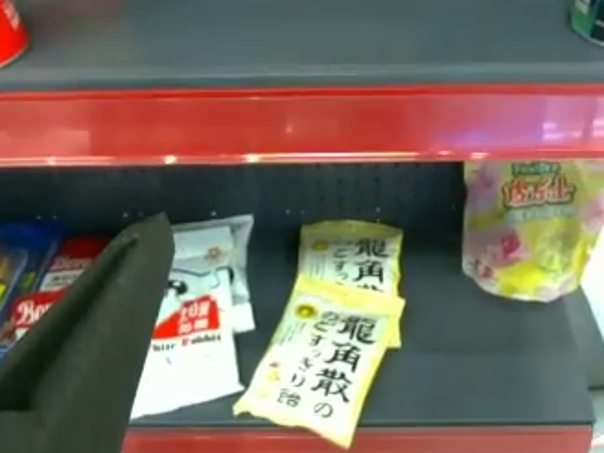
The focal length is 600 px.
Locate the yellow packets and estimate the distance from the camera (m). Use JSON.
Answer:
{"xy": [341, 339], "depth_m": 0.674}

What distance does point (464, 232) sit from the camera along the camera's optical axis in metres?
0.727

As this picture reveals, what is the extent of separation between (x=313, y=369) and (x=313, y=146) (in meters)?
0.369

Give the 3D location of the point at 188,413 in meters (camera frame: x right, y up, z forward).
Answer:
(-0.120, -0.200, 0.654)

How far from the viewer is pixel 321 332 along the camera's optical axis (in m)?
0.683

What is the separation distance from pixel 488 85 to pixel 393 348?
0.426 meters

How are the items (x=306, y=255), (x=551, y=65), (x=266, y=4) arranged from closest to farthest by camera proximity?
1. (x=551, y=65)
2. (x=266, y=4)
3. (x=306, y=255)

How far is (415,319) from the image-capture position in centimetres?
71.2

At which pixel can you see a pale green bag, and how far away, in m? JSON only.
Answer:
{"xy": [542, 218], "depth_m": 0.667}

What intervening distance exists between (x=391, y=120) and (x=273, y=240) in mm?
500

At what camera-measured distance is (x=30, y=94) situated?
0.348 m

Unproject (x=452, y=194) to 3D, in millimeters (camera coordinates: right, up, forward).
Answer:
(193, 41, 773)

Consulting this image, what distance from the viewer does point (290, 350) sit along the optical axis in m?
0.671

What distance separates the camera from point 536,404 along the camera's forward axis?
2.048 feet

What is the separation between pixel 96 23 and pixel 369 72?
0.180 metres

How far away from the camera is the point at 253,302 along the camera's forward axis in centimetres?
74.8

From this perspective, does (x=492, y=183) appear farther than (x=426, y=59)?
Yes

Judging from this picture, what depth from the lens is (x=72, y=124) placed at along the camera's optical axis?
0.350 meters

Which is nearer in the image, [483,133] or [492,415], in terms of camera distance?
[483,133]
